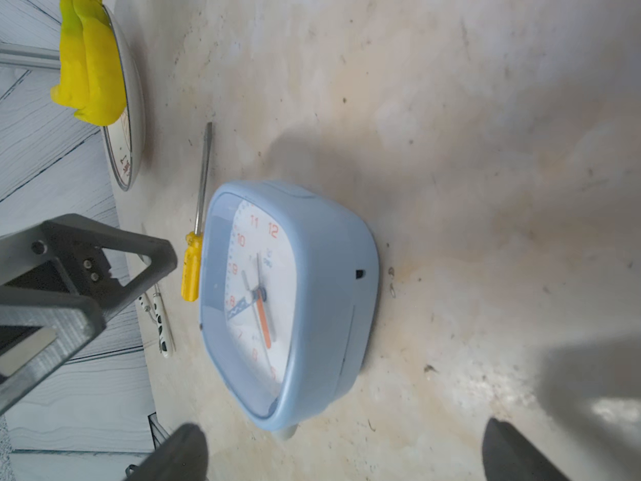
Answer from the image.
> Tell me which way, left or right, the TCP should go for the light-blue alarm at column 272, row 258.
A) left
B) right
A) left
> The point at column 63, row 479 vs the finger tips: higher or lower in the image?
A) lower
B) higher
A) lower
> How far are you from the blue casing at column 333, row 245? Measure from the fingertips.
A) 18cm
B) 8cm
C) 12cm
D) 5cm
D) 5cm
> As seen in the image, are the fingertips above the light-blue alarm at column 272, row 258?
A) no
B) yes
A) no
